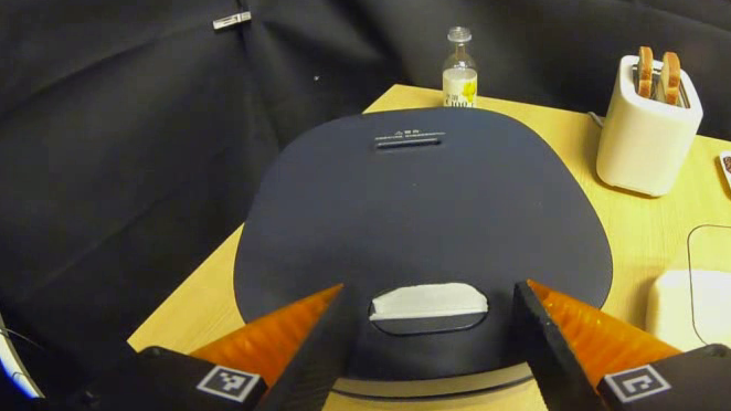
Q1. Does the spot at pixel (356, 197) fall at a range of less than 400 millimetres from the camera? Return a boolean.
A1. true

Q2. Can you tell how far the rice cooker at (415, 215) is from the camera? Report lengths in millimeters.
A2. 206 millimetres

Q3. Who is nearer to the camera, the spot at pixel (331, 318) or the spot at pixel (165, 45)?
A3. the spot at pixel (331, 318)

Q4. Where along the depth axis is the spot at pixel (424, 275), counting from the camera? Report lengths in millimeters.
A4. 177 millimetres

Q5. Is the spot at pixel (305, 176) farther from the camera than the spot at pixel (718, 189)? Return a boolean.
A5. false

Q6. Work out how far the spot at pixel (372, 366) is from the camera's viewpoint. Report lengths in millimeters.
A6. 150 millimetres

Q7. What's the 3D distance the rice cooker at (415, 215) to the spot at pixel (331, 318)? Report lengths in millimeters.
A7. 95 millimetres

